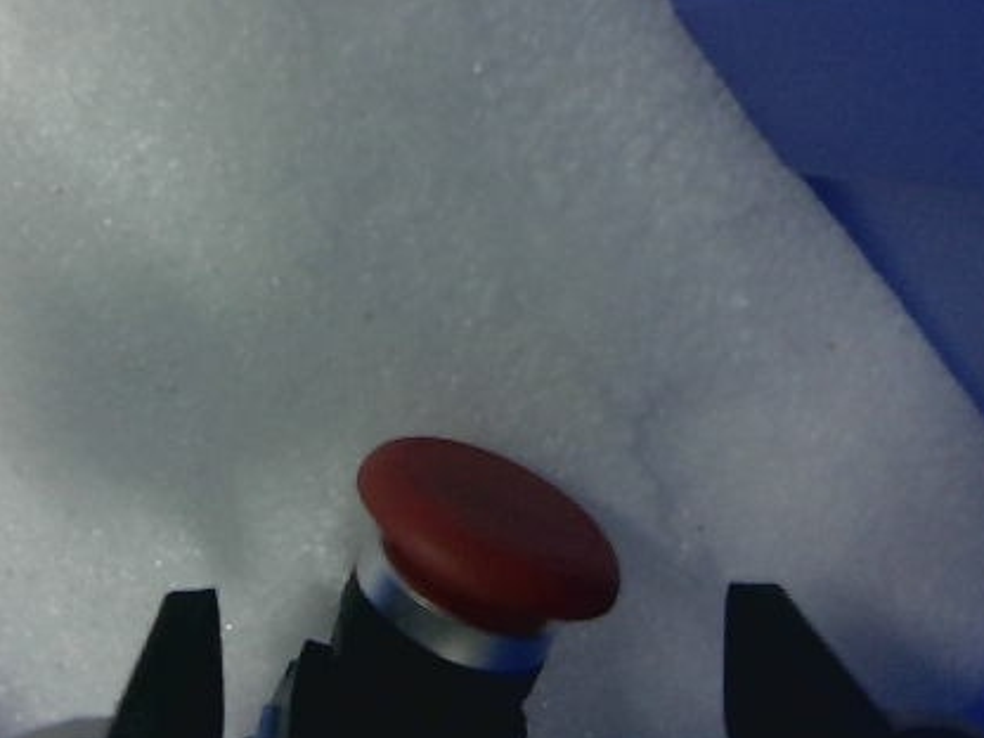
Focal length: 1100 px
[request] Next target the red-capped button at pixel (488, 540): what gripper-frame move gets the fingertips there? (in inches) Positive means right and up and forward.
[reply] +0.1, +0.8, -0.6
